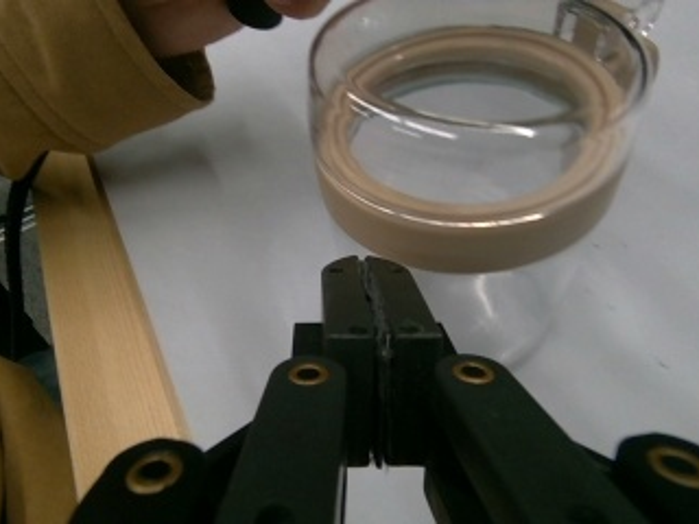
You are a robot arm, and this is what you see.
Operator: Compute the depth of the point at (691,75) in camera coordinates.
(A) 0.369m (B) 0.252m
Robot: (B) 0.252m
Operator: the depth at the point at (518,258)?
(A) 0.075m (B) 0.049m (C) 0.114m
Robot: (C) 0.114m
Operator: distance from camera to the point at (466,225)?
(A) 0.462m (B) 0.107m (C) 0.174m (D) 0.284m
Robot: (B) 0.107m
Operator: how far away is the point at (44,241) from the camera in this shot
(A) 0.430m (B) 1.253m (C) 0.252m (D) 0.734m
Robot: (C) 0.252m
